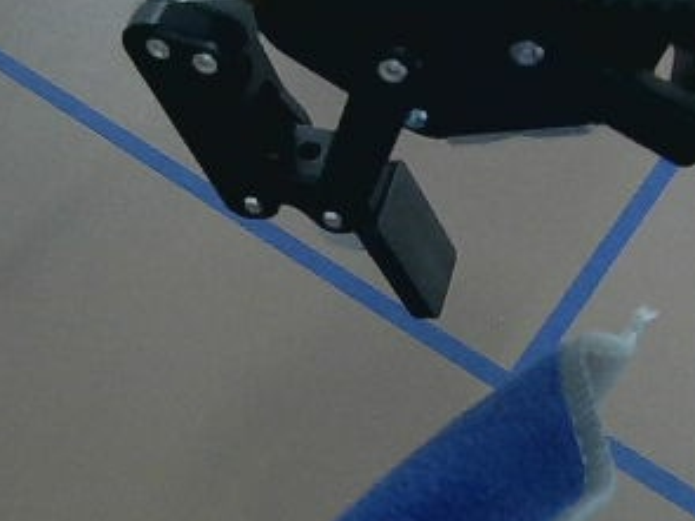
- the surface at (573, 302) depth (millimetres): 485
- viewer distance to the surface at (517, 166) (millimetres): 526
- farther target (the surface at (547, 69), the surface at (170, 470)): surface at (170, 470)
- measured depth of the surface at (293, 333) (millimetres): 484
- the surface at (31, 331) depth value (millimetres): 491
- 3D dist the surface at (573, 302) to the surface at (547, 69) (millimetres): 313
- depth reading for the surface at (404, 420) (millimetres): 460
